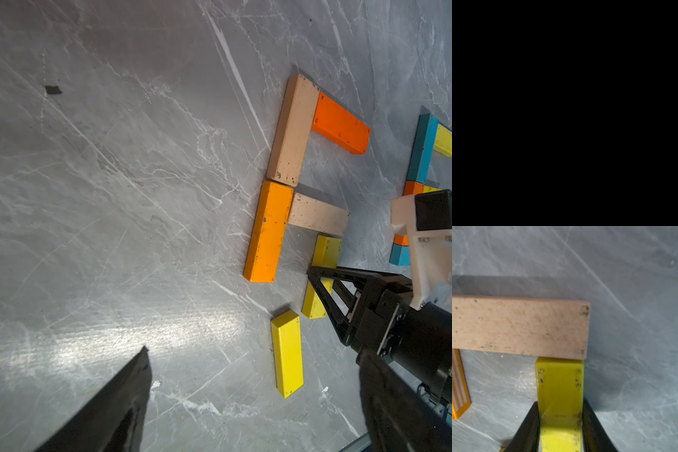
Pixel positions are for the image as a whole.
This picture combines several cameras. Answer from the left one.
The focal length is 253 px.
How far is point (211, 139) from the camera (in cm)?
20.2
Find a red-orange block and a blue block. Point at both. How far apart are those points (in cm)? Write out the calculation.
Red-orange block: at (341, 123), depth ≈ 26.0 cm
Blue block: at (422, 149), depth ≈ 36.4 cm
Difference across the image ≈ 15.2 cm
Depth difference = 36.4 − 26.0 = 10.4 cm
Distance = √(difference across the image² + depth difference²) = √(15.2² + 10.4²) = 18.4 cm
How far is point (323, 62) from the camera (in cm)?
25.2
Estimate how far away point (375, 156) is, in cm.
32.6
